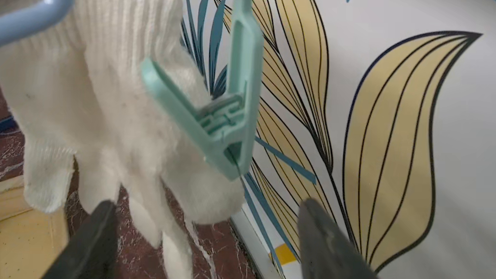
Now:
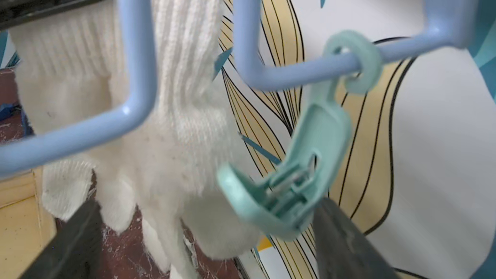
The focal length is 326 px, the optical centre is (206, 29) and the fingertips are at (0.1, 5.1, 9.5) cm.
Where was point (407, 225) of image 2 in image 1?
[446, 246]
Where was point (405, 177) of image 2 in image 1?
[449, 191]
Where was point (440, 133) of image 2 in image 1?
[492, 141]
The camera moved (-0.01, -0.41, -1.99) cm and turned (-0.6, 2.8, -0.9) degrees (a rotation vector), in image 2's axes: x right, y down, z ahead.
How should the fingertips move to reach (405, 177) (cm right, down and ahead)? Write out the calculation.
Same point in image 1: (449, 191)
Lens distortion: small
Without the rotation = (449, 191) rotated by (0.6, -2.8, 0.9) degrees = (422, 185)
Parallax in x = 422 - 405 = 17 px
Pixels from centre = 422 - 206 = 216 px
Depth = (focal length × move right - pixels from centre × move ahead) / parallax = (326 × (-0.01) - 216 × (-1.99)) / 17 = (-3.26 - (-429.84)) / 17 = 426.58 / 17 = 25.1 cm
Right of the camera ≈ 15.4 cm
Down from the camera ≈ 10.6 cm
Offset = (right, down, depth) - fingertips = (15.4, 10.6, 25.1) - (0.1, 5.1, 9.5) = (15.3, 5.5, 15.6) cm
Would the fingertips close on that exact spot? no
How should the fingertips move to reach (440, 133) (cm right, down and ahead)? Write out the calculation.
Same point in image 1: (492, 141)
Lens distortion: small
Without the rotation = (492, 141) rotated by (0.6, -2.8, 0.9) degrees = (462, 137)
Parallax in x = 462 - 440 = 22 px
Pixels from centre = 462 - 206 = 256 px
Depth = (focal length × move right - pixels from centre × move ahead) / parallax = (326 × (-0.01) - 256 × (-1.99)) / 22 = (-3.26 - (-509.44)) / 22 = 506.18 / 22 = 23.0 cm
Right of the camera ≈ 16.6 cm
Down from the camera ≈ 6.9 cm
Offset = (right, down, depth) - fingertips = (16.6, 6.9, 23.0) - (0.1, 5.1, 9.5) = (16.5, 1.8, 13.5) cm
Would the fingertips close on that exact spot? no
